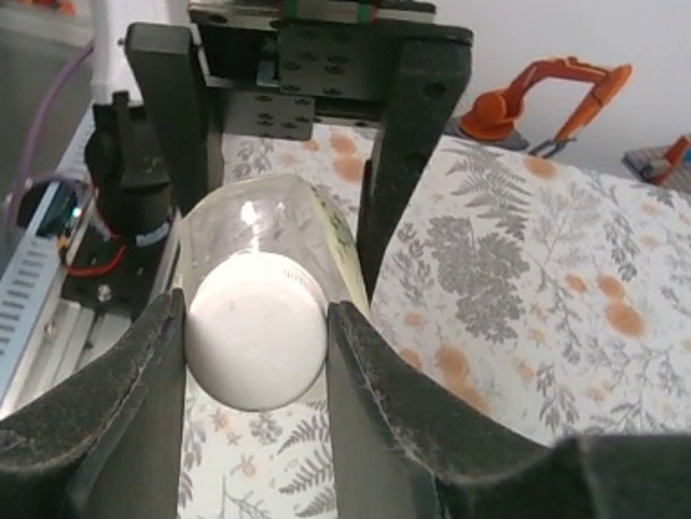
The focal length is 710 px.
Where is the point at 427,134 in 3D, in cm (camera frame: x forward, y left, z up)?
(23.9, -2.7, 4.2)

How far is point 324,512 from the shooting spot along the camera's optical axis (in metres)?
0.508

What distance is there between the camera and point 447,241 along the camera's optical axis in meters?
0.728

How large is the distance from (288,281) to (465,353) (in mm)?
519

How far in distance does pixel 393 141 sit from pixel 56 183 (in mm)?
484

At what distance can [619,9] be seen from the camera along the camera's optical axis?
799 mm

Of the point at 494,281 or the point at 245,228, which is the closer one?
the point at 245,228

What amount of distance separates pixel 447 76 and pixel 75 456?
0.179m

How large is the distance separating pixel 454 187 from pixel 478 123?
16.9 centimetres

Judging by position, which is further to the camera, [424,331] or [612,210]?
[612,210]

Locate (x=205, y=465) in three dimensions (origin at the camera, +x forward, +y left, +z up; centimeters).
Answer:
(50.5, 10.0, -14.6)

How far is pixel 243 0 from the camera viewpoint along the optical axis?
225mm

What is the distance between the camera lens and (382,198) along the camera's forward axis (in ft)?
0.845

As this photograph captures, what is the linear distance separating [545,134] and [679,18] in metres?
0.197

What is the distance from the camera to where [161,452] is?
3.91 inches

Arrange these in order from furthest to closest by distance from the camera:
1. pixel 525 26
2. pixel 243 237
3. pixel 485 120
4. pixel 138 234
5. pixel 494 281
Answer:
pixel 485 120 → pixel 525 26 → pixel 494 281 → pixel 138 234 → pixel 243 237

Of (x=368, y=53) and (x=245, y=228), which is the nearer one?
(x=245, y=228)

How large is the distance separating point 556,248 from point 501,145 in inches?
8.97

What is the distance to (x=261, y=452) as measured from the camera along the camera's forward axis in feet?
1.717

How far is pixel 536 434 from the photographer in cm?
60.3

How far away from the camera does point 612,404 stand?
0.648 meters

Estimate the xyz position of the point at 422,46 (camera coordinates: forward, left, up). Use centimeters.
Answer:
(22.0, -2.3, 6.6)

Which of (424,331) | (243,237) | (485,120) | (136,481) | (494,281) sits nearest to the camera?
(136,481)
